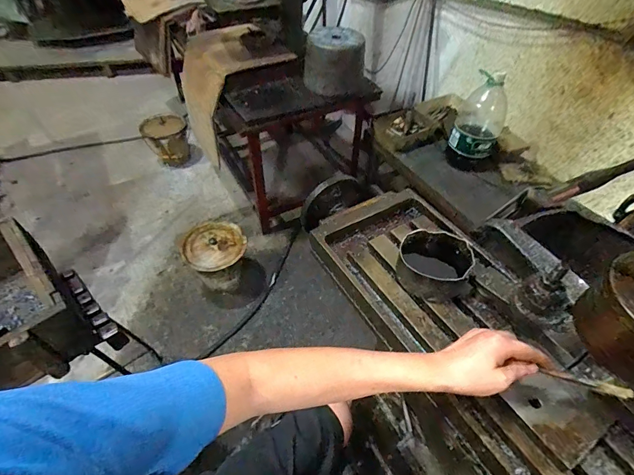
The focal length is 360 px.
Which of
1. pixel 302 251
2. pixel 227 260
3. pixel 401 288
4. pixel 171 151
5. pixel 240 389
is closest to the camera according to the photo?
pixel 240 389

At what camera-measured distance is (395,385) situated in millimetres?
387

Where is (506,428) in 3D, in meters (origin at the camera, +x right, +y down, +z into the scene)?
(0.231, 0.233, 0.438)

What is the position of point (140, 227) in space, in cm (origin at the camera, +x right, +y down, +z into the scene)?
(-92.1, -4.9, 186.3)

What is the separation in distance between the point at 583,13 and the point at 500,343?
1496mm

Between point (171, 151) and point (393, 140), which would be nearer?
point (393, 140)

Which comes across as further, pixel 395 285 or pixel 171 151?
pixel 171 151

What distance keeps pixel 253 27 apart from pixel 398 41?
80.5cm

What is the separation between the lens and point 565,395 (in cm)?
44.3

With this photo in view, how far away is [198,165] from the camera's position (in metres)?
2.195

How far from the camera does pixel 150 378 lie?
29.3 centimetres

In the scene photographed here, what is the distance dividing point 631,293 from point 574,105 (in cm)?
143.4

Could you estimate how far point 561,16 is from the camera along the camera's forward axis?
4.485 feet

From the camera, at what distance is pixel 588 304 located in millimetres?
388

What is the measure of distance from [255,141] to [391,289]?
1842mm

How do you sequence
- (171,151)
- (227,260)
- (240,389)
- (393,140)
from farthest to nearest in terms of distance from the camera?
(171,151) > (393,140) > (227,260) > (240,389)

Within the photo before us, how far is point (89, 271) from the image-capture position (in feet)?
5.579

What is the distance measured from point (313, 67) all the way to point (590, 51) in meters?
1.033

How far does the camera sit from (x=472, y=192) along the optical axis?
4.788 feet

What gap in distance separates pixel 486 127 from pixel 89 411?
1546 millimetres

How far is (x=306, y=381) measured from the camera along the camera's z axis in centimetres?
37.1

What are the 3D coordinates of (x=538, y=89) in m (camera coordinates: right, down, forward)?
(0.951, -0.637, 1.536)

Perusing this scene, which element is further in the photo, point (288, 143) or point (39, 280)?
point (288, 143)
